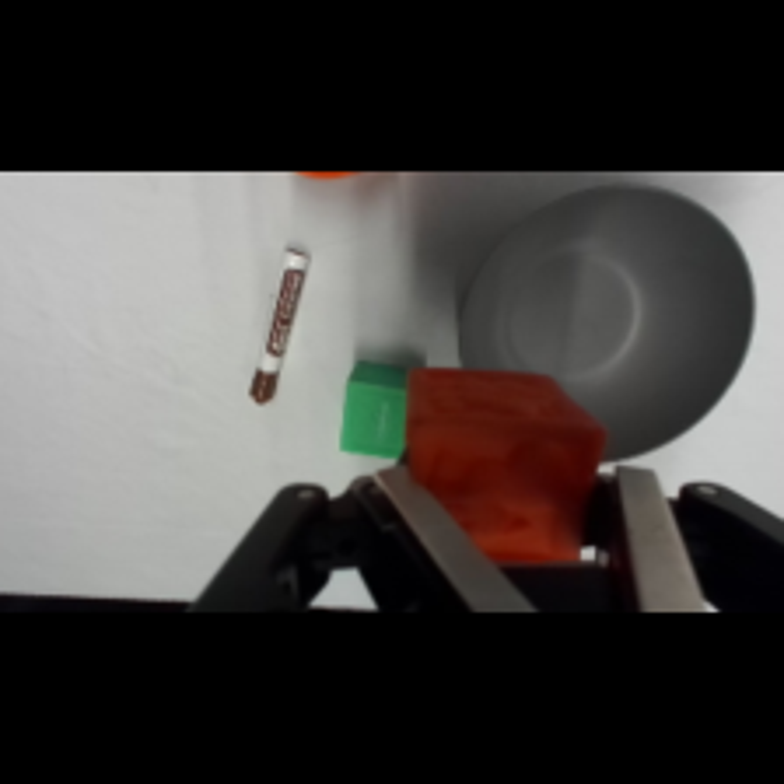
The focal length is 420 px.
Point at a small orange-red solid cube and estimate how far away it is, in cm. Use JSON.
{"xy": [509, 460], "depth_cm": 11.2}
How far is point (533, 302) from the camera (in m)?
0.314
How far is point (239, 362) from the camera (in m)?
0.346
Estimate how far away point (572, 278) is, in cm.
30.6
